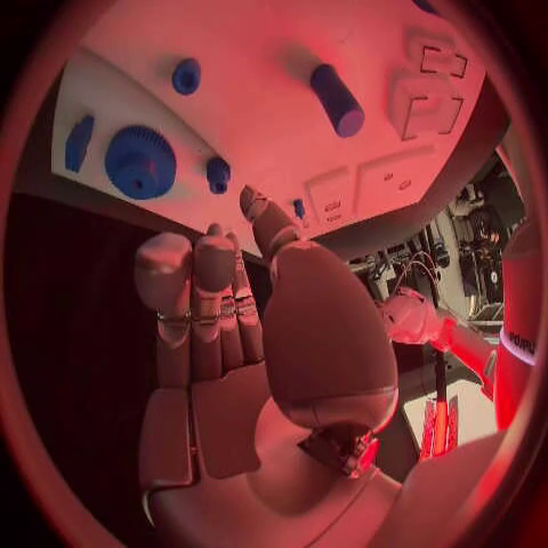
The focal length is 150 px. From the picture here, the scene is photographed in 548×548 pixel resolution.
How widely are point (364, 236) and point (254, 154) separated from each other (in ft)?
1.21

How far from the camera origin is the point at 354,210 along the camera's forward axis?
229 millimetres

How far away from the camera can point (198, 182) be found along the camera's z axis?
129 millimetres

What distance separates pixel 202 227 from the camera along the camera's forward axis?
8.04 inches

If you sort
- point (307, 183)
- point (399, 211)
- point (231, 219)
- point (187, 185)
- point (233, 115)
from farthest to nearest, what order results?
point (399, 211) → point (231, 219) → point (307, 183) → point (187, 185) → point (233, 115)

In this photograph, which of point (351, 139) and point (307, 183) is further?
point (307, 183)

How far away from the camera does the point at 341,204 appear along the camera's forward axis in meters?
0.20

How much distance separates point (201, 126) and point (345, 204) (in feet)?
0.67

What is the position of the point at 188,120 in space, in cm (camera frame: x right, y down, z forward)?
(-4.9, -7.4, 6.8)

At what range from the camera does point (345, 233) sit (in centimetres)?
32.3

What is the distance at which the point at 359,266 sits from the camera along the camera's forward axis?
1.47 m

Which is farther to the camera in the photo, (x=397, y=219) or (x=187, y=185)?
(x=397, y=219)

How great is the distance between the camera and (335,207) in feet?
0.67

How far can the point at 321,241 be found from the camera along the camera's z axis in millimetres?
349

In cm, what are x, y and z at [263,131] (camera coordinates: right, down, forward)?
(-0.5, -8.1, 9.2)

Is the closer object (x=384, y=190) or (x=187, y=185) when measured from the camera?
(x=187, y=185)

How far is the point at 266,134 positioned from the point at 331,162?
0.08 m

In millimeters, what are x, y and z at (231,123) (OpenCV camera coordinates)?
(-25, -78, 81)

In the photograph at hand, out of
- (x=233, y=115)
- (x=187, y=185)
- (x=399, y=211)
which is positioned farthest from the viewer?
(x=399, y=211)

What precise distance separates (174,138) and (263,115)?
66 mm

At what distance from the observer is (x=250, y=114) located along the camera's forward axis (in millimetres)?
78

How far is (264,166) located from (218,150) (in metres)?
0.05

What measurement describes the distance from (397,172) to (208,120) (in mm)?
214
